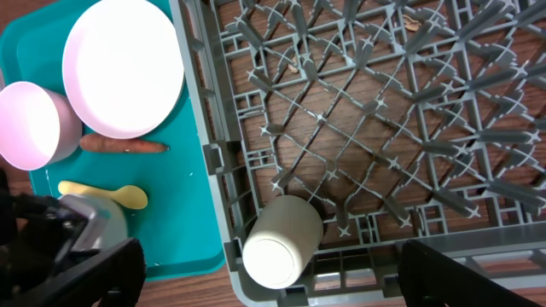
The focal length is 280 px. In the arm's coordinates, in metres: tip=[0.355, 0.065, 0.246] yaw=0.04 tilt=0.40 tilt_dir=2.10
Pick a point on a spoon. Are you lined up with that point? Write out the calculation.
Spoon: at (130, 195)
Where the gripper would land: (310, 165)
Error right in the picture: about -0.248 m
Error up in the picture: about -0.051 m
Picture right, in the arm's axes = (cos(yaw), sin(yaw)) = (cos(0.04), sin(0.04)) = (0.999, 0.040)
Picture up, in the arm's axes = (-sin(yaw), cos(yaw)) = (-0.040, 0.999)
Move = error right * picture right + error up * picture up = -0.248 * (0.999, 0.040) + (-0.051) * (-0.040, 0.999) = (-0.246, -0.061) m
Target = tip + move = (0.355, 0.065) + (-0.246, -0.061) = (0.109, 0.004) m
Distance to move = sqrt((-0.246)^2 + (-0.061)^2) = 0.253 m
Lined up (within 0.02 m)? 0.253 >= 0.02, so no
